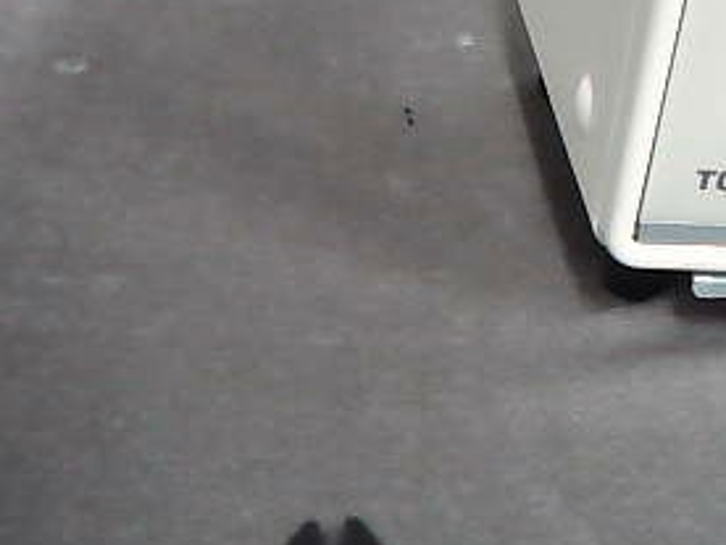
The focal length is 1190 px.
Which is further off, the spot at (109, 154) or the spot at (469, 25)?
spot at (469, 25)
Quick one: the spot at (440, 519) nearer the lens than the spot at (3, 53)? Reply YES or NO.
YES
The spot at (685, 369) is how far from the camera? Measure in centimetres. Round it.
35
